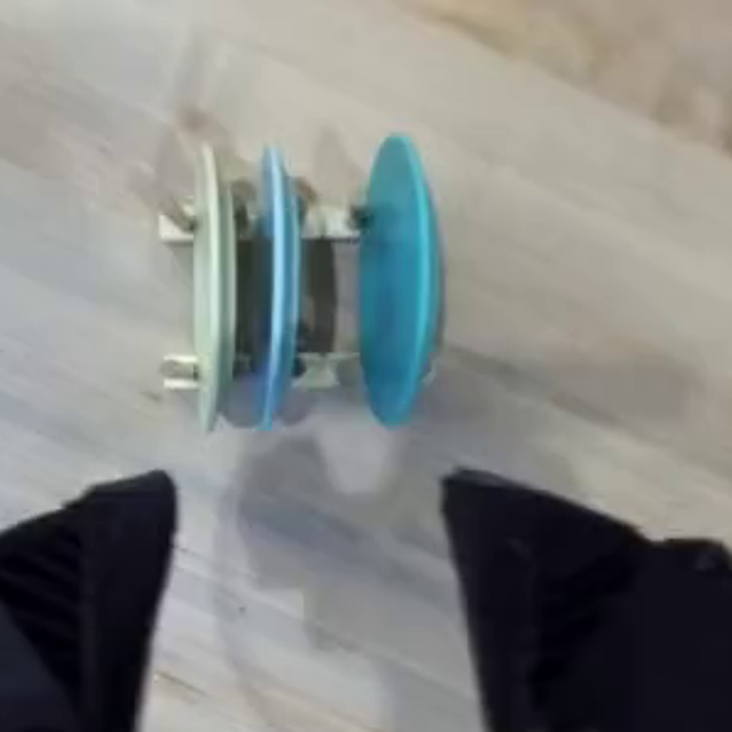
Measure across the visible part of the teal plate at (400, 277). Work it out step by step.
Real span: about 10.6 cm
Edge pixels: (400, 135), (400, 422)
Span in pixels = 422 - 135 = 287 px
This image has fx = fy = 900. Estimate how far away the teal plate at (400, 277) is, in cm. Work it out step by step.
Depth = focal length * real span / span in pixels = 900 * 10.6 / 287 = 33.2 cm
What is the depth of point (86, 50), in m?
0.418
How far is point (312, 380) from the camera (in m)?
0.419
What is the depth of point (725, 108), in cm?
41.4
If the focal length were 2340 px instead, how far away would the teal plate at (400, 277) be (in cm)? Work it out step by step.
Depth = focal length * real span / span in pixels = 2340 * 10.6 / 287 = 86.4 cm
